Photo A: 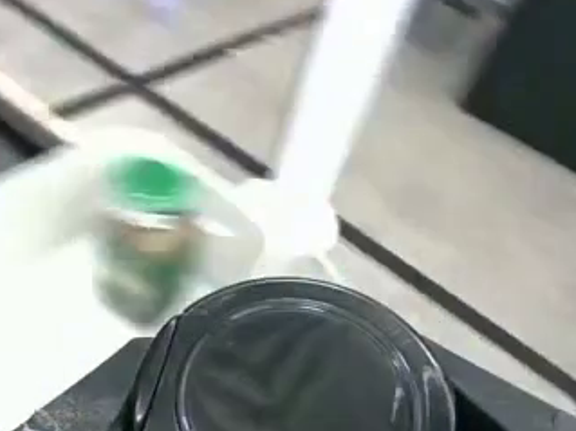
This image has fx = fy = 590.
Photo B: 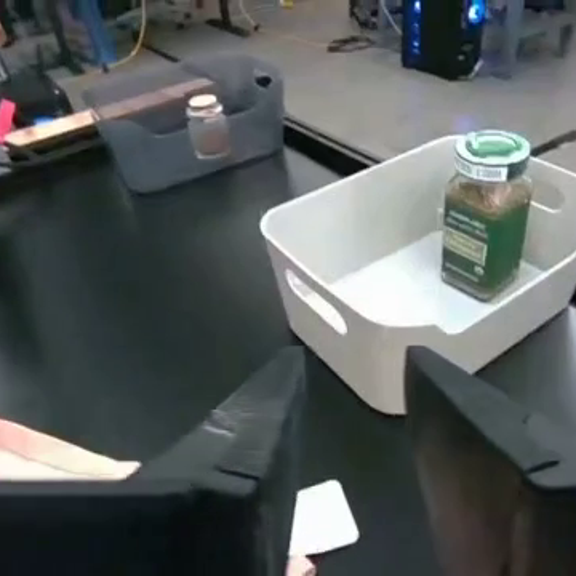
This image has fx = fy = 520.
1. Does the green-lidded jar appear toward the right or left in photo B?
right
